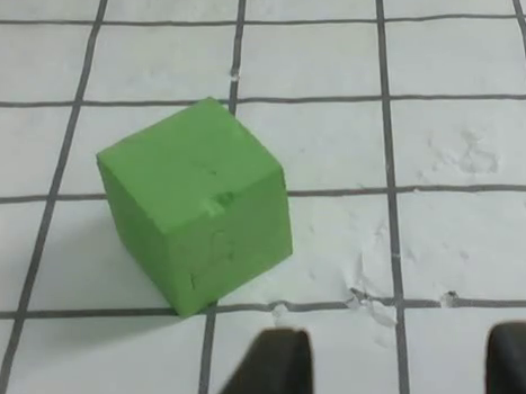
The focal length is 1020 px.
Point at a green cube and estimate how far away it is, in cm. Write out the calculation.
Pixel: (195, 188)
Opposite edges: (154, 124), (247, 280)
Size in pixels = √((247 − 154)² + (280 − 124)²) = 182 px
Real size ≈ 4.6 cm
Depth = focal length × real size / size in pixels = 1020 × 4.6 / 182 = 25.8 cm
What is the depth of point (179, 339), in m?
0.26
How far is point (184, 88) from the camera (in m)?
0.32
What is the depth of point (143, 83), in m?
0.33
